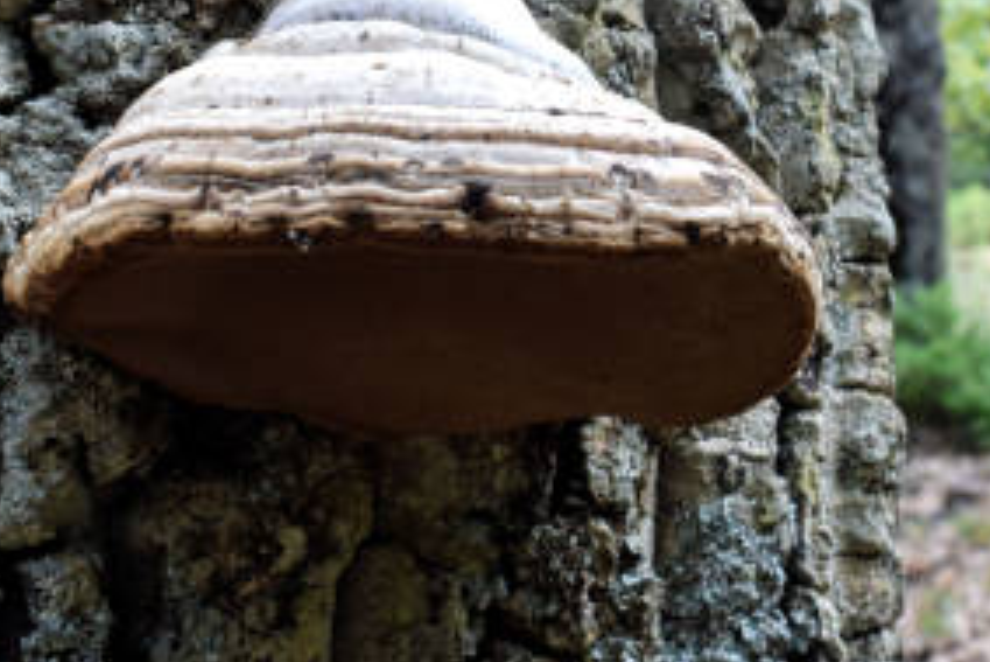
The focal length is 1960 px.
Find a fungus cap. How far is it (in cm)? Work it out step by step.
Pixel: (418, 222)
Edge pixels: (68, 187), (809, 264)
Apparent size = √((809 - 68)² + (264 - 187)²) = 745 px
Real size ≈ 18.0 cm
Distance from the camera = focal length × real size / apparent size = 1960 × 18.0 / 745 = 47.4 cm
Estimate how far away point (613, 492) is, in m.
0.545
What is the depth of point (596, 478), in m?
0.543
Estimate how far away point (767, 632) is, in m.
0.569
